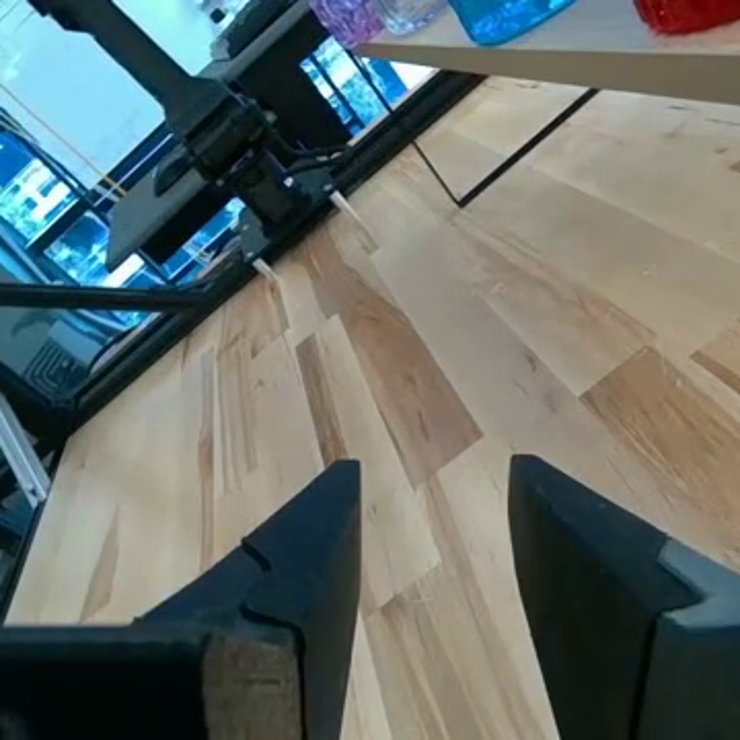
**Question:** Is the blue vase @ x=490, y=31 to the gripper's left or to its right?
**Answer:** Right.

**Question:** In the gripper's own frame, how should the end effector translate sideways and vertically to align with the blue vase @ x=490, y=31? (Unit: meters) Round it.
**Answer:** Right 0.03 meters / up 0.08 meters.

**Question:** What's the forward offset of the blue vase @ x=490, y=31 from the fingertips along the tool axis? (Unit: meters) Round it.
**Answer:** Around 0.14 meters.

